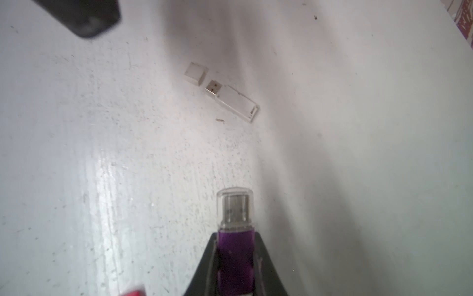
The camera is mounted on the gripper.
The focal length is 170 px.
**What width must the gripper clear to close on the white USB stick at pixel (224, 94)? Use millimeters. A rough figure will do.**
20

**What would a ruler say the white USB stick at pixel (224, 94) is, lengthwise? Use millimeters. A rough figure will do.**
54

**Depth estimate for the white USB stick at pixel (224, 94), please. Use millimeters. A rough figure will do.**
163

